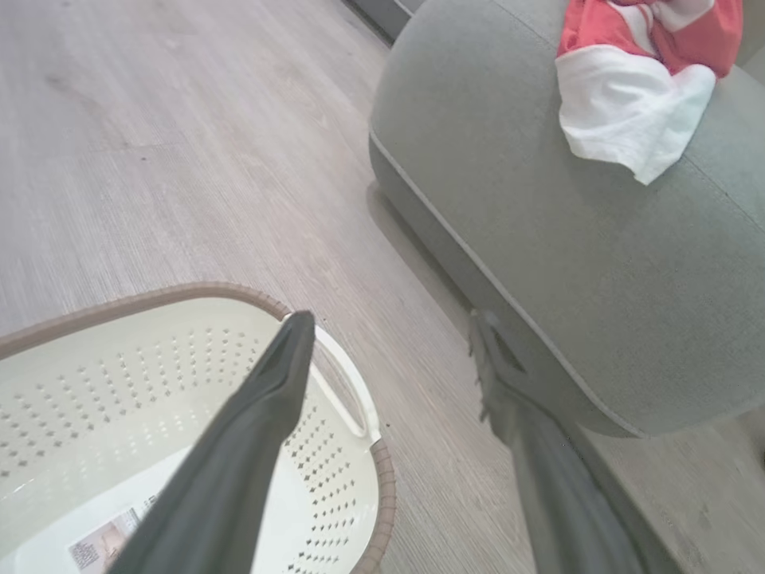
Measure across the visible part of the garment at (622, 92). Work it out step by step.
Actual span ≈ 13.0 cm
Edge pixels: (560, 92), (712, 92)
Span in pixels = 712 - 560 = 152 px
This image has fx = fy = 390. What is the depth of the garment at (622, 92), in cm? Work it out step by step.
Depth = focal length * actual span / span in pixels = 390 * 13.0 / 152 = 33.4 cm
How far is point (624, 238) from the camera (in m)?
0.369
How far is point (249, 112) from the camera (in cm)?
68.1
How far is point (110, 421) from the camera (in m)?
0.317
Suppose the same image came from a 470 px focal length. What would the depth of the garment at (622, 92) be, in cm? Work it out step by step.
Depth = focal length * actual span / span in pixels = 470 * 13.0 / 152 = 40.2 cm
